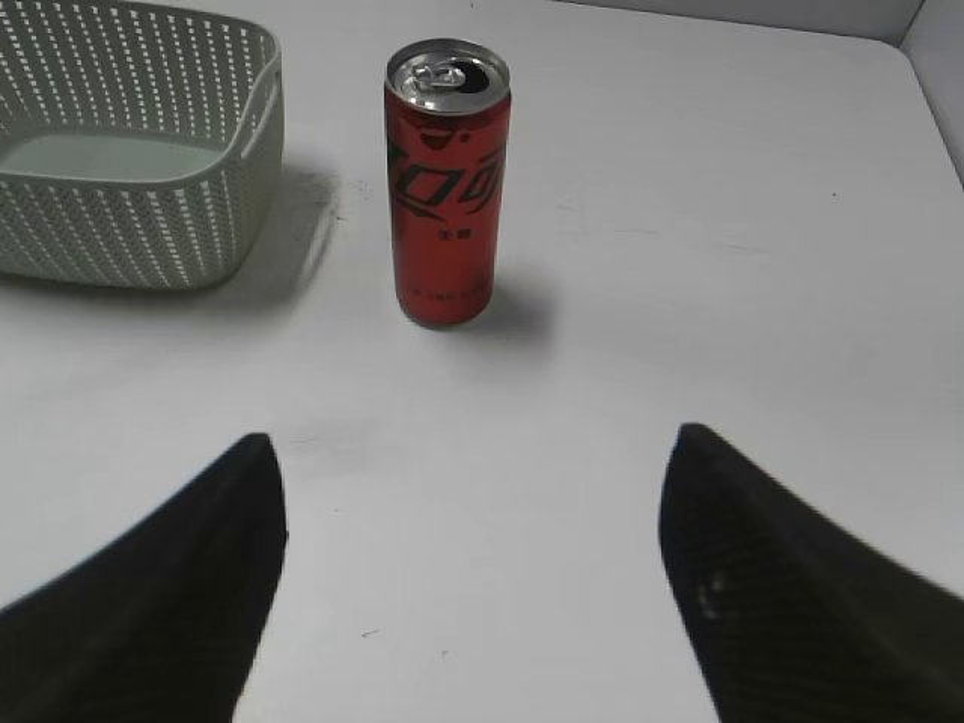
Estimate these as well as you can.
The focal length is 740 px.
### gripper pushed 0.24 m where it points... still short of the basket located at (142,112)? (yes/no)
Yes.

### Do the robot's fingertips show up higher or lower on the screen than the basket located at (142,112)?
Lower.

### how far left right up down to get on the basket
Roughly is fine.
Left by 0.20 m and up by 0.01 m.

